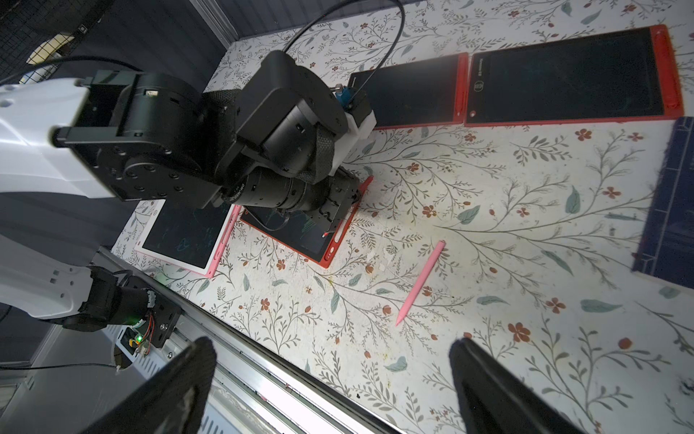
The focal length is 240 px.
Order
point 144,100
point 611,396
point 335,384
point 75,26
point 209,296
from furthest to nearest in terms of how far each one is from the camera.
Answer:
1. point 75,26
2. point 209,296
3. point 335,384
4. point 611,396
5. point 144,100

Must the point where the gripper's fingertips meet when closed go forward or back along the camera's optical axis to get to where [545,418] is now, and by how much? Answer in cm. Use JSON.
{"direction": "back", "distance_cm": 3.3}

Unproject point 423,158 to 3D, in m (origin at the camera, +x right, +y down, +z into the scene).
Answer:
(0.138, -0.080, 0.383)

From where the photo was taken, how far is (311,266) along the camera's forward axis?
389 millimetres

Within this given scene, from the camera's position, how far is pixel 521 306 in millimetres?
270

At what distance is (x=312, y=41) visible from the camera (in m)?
0.62

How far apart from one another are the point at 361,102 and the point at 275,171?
129 mm

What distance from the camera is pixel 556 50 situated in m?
0.36

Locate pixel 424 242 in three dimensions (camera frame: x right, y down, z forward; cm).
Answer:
(12.2, 3.8, 33.6)

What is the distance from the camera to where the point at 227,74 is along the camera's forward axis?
742 millimetres

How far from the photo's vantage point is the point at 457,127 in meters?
0.38

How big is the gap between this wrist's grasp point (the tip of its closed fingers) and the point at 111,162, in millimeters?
169

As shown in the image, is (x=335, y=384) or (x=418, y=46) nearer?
(x=335, y=384)

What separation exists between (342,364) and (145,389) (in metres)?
0.29

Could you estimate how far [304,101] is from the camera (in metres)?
0.16

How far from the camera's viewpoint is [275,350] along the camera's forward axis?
1.181ft

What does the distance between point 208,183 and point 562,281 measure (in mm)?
360

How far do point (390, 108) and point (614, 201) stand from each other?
31.7 centimetres

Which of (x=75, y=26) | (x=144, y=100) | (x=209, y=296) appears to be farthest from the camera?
(x=75, y=26)

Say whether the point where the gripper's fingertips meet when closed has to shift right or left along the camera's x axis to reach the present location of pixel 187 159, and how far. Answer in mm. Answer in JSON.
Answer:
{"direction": "left", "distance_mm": 97}

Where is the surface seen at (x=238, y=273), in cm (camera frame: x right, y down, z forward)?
(-17.8, 10.3, 44.1)

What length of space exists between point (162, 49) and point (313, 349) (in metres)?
0.84

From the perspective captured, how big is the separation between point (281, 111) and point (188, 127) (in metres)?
0.07

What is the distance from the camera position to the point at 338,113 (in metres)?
0.19

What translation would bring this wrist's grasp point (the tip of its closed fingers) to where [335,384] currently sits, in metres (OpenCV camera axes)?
(-0.002, 0.156, 0.218)

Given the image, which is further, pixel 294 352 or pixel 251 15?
pixel 251 15

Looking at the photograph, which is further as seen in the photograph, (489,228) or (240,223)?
(240,223)
